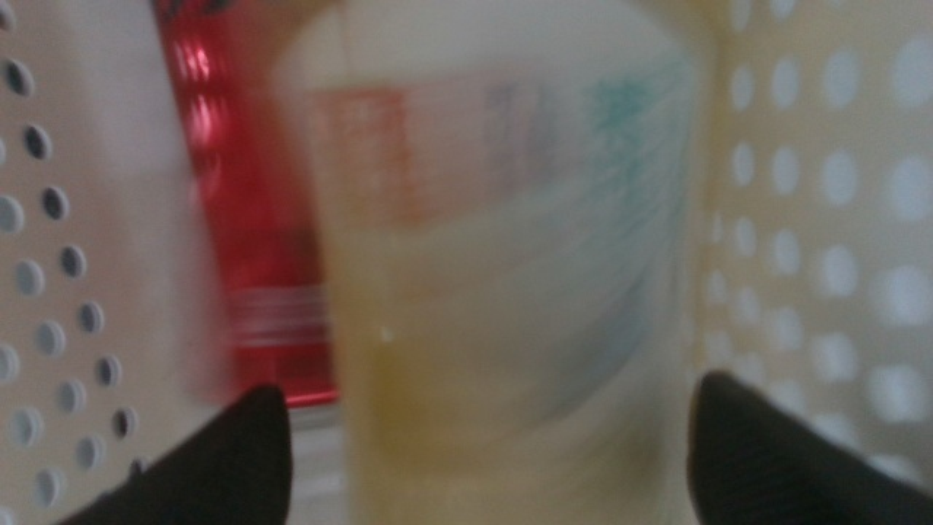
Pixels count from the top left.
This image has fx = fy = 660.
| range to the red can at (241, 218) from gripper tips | 112 mm |
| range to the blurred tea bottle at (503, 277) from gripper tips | 84 mm |
